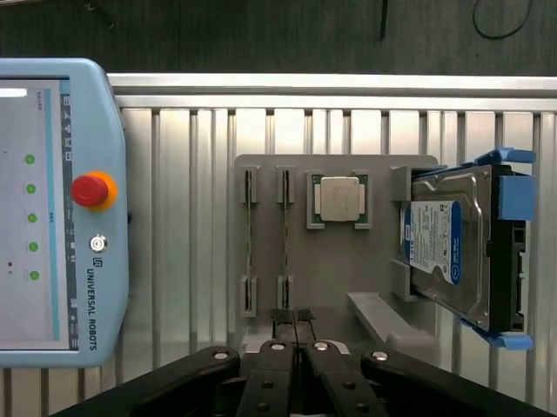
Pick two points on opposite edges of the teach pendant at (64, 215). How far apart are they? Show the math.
Physical size ~ 29.3 cm
Edge pixels: (64, 58), (64, 367)
Size in pixels = 367 - 58 = 309 px
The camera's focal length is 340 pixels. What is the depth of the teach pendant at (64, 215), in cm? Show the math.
Distance from the camera = focal length * physical size / size in pixels = 340 * 29.3 / 309 = 32.2 cm
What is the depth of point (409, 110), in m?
0.358
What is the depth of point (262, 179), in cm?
35.0
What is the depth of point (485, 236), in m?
0.206
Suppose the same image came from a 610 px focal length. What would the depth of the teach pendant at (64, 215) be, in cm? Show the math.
Distance from the camera = focal length * physical size / size in pixels = 610 * 29.3 / 309 = 57.8 cm
